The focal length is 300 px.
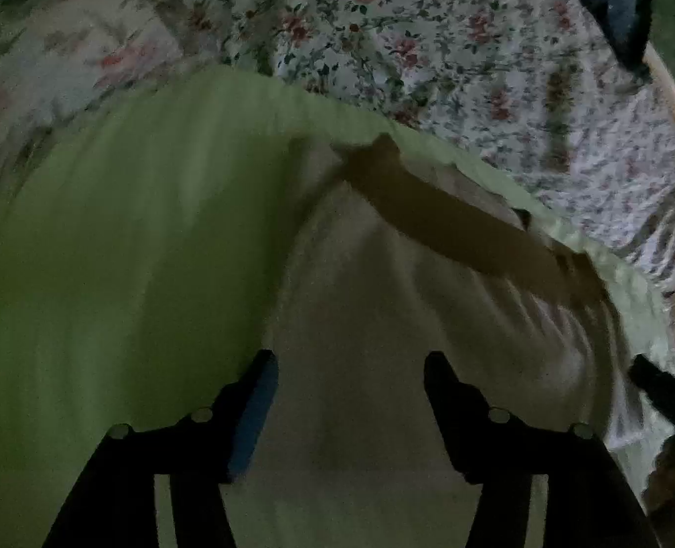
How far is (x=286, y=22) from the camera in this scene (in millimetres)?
270

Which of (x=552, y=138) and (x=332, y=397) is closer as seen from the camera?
(x=332, y=397)

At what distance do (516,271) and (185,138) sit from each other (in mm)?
345

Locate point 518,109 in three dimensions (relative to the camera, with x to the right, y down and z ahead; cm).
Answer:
(25.2, -23.4, 33.0)

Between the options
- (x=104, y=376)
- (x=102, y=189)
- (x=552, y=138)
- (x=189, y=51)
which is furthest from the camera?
(x=552, y=138)

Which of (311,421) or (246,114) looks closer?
(311,421)

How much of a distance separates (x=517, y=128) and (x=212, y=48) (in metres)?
0.442

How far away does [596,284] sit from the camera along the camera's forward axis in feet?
1.068

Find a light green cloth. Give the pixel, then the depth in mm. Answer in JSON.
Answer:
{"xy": [110, 242], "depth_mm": 168}

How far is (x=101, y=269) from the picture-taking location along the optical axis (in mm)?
156

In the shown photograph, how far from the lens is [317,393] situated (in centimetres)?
15.8

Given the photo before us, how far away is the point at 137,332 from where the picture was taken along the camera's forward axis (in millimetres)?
148

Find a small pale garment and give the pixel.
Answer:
(406, 301)

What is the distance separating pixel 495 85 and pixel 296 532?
19.35 inches

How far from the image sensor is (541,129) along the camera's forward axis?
342 mm

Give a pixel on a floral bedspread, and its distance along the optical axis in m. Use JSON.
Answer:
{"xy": [406, 45], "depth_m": 0.294}

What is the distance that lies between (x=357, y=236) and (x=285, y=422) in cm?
14.0

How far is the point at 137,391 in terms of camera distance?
0.431ft

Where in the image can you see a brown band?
[456,222]

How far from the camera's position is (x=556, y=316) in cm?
27.6

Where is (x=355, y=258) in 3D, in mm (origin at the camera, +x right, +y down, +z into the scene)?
(12, -11, 212)
